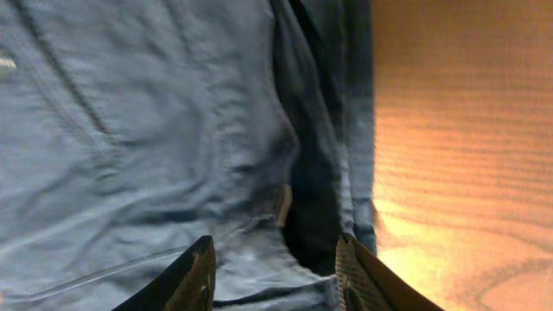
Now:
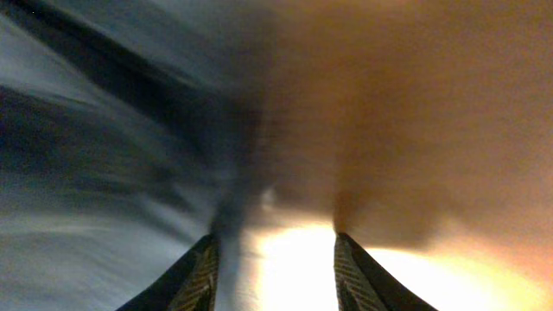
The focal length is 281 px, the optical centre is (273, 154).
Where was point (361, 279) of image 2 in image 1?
on the gripper
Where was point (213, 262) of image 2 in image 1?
on the gripper
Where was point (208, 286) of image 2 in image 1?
on the gripper
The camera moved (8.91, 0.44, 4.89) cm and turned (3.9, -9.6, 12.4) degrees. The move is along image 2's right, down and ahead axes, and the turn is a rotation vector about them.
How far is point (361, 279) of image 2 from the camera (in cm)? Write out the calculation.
In image 1: it moves with the camera, so can't triangulate
Depth: about 6.7 cm
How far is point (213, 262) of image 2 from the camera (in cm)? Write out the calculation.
In image 1: it moves with the camera, so can't triangulate
Depth: about 8.9 cm
